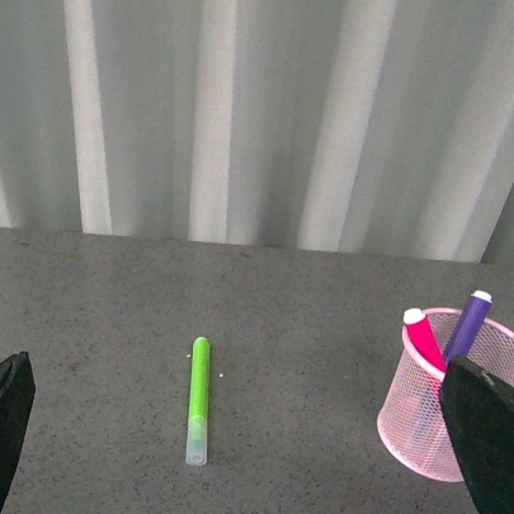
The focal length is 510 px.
**Is the pink pen at (419, 330) leftward or rightward of the gripper?**
right

**Which way to the purple pen at (479, 302) from the tool tip, left or right?**
right

**How much further along its pointing direction must the tool tip go to reach the level of the pink pen at (419, 330)?**
22.3 cm

**Along the approach direction, how far must the gripper still advance to reach the purple pen at (479, 302)?**
20.5 cm

